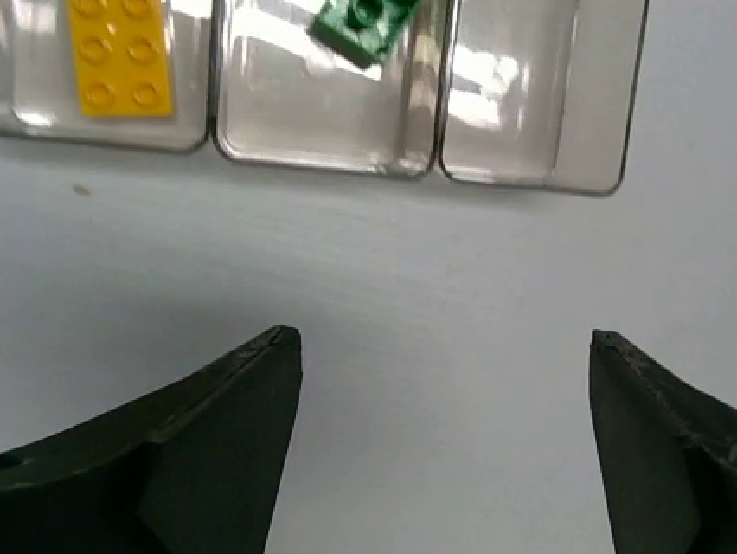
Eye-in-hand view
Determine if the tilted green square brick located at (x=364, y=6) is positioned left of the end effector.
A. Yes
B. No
A

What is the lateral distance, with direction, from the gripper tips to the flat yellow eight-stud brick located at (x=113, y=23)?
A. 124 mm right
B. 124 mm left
B

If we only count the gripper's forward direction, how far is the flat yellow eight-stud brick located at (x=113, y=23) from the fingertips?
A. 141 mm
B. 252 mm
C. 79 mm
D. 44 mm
A

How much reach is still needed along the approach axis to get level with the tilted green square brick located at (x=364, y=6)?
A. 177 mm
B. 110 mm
A

